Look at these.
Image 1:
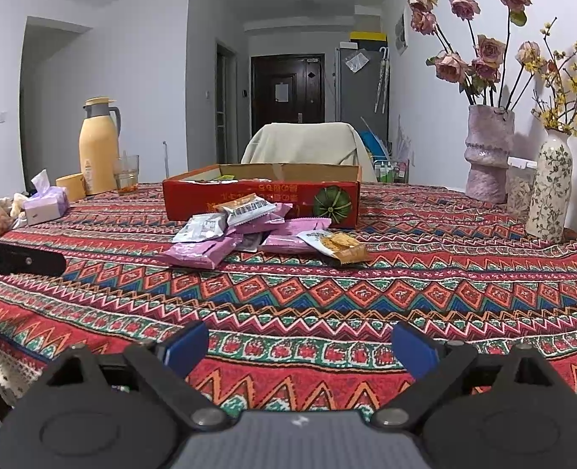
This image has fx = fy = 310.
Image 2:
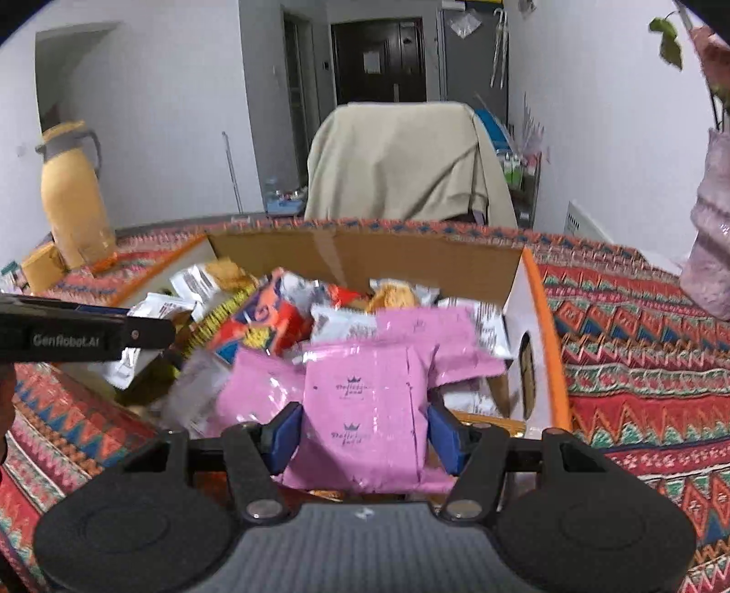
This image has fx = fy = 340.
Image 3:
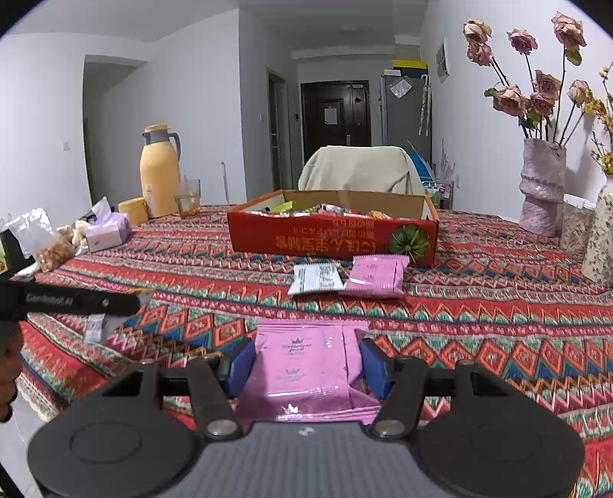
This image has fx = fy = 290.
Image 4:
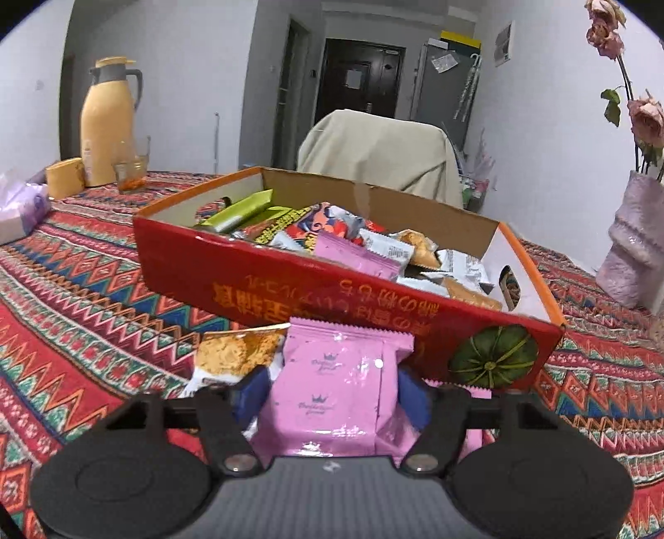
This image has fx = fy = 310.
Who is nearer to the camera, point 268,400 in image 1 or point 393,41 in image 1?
Between point 268,400 in image 1 and point 393,41 in image 1, the one more in the foreground is point 268,400 in image 1.

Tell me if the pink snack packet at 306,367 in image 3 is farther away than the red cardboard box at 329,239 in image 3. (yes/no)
No

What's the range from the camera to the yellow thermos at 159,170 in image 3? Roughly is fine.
The camera is separated from the yellow thermos at 159,170 in image 3 by 0.76 metres.

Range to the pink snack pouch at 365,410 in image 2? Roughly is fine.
In camera coordinates, the pink snack pouch at 365,410 in image 2 has a depth of 0.15 metres.

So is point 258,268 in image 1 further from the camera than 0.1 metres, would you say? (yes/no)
Yes

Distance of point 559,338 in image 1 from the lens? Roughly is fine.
The estimated depth of point 559,338 in image 1 from the camera is 0.18 metres.

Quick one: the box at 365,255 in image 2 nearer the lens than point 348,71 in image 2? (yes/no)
Yes

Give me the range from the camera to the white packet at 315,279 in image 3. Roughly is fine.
Relative to the camera, the white packet at 315,279 in image 3 sits at a depth of 0.33 metres.

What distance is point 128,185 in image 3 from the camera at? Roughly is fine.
Relative to the camera, point 128,185 in image 3 sits at a depth of 3.18 metres.

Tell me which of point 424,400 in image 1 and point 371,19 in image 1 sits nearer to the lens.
Depth-wise, of point 424,400 in image 1 and point 371,19 in image 1, the nearer is point 424,400 in image 1.

